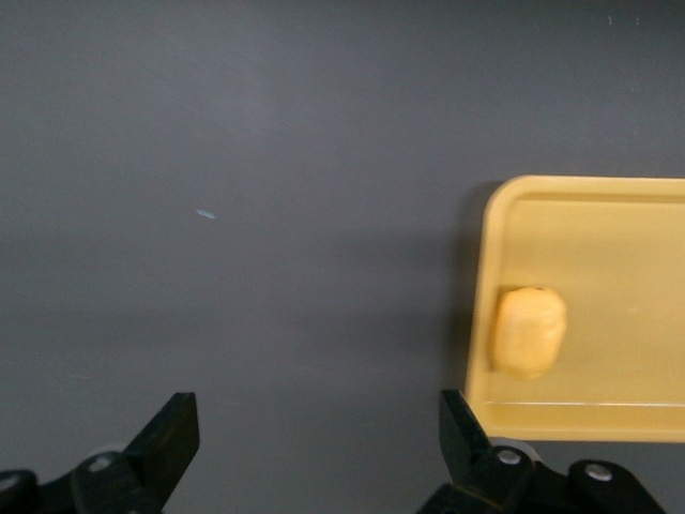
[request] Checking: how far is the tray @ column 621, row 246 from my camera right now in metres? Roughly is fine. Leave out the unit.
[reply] 0.39
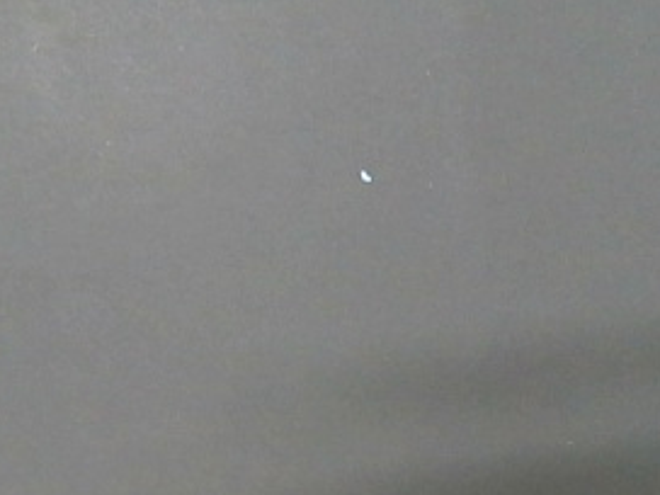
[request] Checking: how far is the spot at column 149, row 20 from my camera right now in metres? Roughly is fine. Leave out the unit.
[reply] 0.48
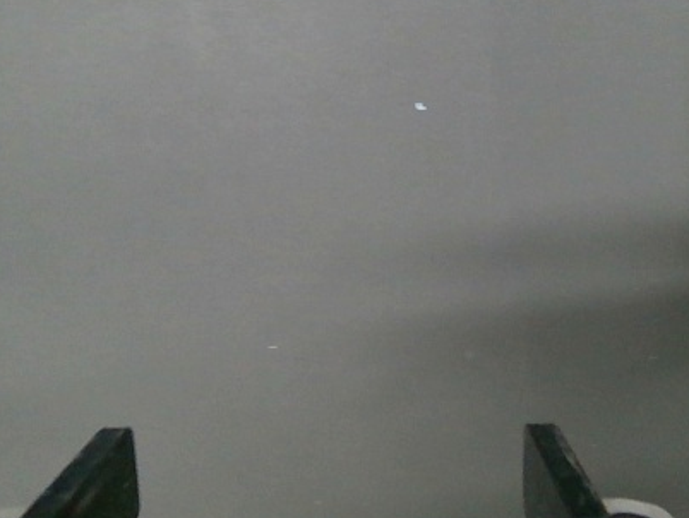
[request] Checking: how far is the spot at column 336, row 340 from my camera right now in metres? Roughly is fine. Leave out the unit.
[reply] 0.54
